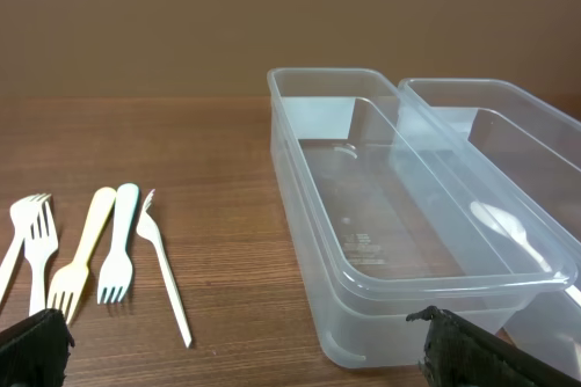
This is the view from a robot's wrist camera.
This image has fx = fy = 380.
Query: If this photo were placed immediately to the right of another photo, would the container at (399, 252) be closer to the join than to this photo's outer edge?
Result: No.
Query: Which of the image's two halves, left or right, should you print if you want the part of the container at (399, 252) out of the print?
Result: Left.
